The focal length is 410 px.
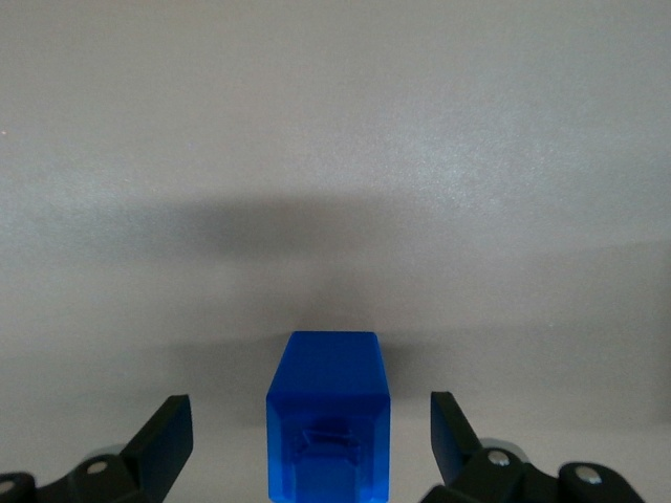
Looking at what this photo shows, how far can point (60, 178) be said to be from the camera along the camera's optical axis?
0.21m

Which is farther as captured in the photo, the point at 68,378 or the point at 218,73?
the point at 68,378

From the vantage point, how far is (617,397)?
0.21 meters

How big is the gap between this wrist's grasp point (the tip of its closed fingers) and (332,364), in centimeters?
2.5

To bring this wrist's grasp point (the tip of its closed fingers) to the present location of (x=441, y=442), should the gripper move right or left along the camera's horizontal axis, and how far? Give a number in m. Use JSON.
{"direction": "right", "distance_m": 0.040}

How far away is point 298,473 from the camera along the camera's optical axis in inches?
5.51

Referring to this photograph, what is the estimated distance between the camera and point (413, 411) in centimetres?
21.8

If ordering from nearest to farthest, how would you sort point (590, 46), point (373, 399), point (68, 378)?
point (373, 399)
point (590, 46)
point (68, 378)

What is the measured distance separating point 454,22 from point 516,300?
0.14m

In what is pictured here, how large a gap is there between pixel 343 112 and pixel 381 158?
30 mm

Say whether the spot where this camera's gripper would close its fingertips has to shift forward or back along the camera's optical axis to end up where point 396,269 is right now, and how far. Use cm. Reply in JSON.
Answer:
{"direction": "forward", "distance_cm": 5.5}

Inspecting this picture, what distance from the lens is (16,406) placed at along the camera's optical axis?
22.9 centimetres

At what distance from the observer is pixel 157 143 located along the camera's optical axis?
0.685ft

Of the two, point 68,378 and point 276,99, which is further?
point 68,378

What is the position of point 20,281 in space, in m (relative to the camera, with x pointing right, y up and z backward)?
(-0.177, -0.016, -0.221)

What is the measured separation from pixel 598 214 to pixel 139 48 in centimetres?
24.7

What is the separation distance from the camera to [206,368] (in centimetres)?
22.1

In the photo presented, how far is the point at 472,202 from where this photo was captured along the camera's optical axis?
0.671ft

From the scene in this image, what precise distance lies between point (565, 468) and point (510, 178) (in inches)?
5.71

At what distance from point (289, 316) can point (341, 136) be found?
9.8 cm

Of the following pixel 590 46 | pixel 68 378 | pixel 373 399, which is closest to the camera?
pixel 373 399

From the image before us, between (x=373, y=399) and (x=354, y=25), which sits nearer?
(x=373, y=399)

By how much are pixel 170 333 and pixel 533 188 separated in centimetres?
20.6

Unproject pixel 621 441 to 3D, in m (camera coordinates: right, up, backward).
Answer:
(0.150, -0.102, -0.214)

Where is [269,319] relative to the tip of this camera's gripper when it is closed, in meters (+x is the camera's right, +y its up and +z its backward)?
(-0.028, 0.017, -0.061)

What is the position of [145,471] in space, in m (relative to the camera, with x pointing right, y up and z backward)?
(-0.052, -0.059, -0.107)

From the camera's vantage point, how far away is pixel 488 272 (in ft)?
0.68
